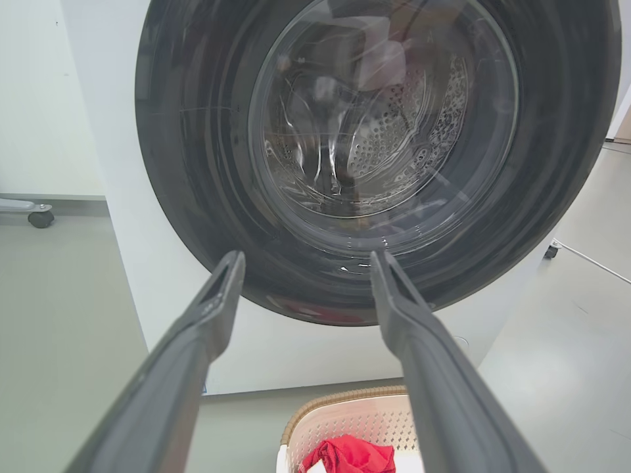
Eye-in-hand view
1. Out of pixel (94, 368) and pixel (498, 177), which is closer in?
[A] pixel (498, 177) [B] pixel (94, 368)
[A]
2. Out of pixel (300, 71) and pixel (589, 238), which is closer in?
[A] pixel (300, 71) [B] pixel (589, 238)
[A]
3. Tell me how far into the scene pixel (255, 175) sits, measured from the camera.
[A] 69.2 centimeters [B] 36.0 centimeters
[B]
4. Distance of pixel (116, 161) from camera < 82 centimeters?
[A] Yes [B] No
[A]
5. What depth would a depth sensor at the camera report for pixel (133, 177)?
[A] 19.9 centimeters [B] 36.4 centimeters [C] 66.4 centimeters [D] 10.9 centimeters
[B]
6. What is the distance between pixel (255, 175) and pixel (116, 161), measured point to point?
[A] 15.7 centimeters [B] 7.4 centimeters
[A]
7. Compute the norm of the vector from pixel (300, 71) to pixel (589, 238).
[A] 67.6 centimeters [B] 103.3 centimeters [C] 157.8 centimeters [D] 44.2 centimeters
[C]
